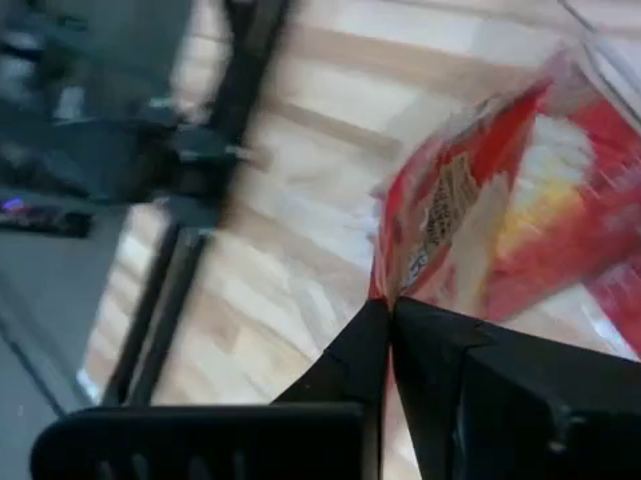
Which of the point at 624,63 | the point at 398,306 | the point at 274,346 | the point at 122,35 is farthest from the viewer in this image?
the point at 122,35

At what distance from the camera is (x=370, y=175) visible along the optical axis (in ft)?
1.520

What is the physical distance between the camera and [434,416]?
0.217 feet

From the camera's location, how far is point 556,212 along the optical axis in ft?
0.989

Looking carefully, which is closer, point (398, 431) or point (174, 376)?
point (398, 431)

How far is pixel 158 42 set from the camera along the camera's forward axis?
8.307 ft

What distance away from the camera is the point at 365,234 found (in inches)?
17.66

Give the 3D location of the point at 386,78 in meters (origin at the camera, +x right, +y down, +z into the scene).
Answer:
(0.074, -0.180, 0.478)

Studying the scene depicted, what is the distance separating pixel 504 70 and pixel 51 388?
281.1 cm

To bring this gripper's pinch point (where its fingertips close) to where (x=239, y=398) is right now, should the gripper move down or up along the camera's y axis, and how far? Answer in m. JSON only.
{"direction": "down", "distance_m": 0.165}

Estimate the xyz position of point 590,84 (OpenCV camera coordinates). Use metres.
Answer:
(0.212, -0.122, 0.325)

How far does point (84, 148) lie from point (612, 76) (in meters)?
0.496

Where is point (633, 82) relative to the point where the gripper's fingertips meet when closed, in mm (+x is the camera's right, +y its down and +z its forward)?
(219, -139, 201)

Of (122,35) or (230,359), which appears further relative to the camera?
(122,35)

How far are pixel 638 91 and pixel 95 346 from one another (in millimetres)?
788

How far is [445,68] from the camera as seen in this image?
0.428 metres

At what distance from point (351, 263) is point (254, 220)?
177 millimetres

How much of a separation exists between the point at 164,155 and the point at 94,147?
0.072 metres

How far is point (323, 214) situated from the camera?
49.5 centimetres

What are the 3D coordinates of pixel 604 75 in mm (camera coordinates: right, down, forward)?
(222, -129, 322)

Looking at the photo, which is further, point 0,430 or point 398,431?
point 0,430

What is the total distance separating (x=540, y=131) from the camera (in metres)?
0.322

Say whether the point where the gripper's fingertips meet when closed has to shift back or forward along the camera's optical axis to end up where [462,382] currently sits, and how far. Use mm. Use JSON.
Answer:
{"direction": "back", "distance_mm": 43}

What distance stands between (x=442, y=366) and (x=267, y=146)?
0.551 m

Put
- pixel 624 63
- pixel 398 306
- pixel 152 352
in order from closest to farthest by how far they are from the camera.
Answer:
pixel 398 306, pixel 624 63, pixel 152 352

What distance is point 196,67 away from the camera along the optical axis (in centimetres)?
71.1

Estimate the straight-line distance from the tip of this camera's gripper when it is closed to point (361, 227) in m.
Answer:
0.348
